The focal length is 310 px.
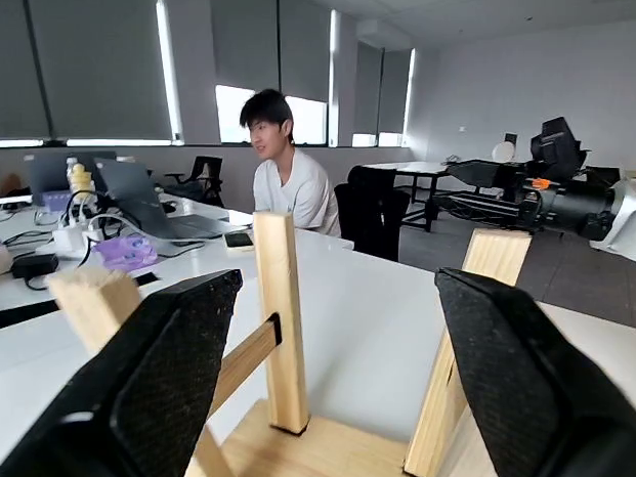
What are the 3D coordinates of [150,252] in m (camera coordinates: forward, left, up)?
(0.770, 0.408, -0.035)

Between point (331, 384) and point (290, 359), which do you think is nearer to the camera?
point (290, 359)

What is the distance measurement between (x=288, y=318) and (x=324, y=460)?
0.137m

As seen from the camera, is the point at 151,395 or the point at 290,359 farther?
the point at 290,359

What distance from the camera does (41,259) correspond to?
29.34 inches

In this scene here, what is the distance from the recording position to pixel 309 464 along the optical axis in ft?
0.867

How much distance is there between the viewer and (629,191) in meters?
0.276

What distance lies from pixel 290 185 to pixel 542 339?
1.117 m

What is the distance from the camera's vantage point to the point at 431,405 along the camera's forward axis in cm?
23.2

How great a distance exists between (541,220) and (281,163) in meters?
0.966

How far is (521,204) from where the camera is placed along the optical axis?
304 mm

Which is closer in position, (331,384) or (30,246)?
(331,384)

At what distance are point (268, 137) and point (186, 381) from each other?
1.116 m

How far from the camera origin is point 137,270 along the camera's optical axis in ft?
2.464

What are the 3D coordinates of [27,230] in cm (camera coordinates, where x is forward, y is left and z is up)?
(104.6, 94.9, 2.3)

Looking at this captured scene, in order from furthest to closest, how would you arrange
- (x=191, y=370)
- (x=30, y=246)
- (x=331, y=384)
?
(x=30, y=246) > (x=331, y=384) > (x=191, y=370)

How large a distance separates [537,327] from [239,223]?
42.71 inches

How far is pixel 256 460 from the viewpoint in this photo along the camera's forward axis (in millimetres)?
270

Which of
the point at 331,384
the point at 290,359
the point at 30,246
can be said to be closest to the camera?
the point at 290,359

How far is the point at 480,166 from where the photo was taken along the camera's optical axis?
1.080 ft

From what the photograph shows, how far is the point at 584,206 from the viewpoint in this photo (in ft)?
0.950

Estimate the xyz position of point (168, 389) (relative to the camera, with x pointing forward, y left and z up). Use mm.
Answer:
(60, 29, -30)
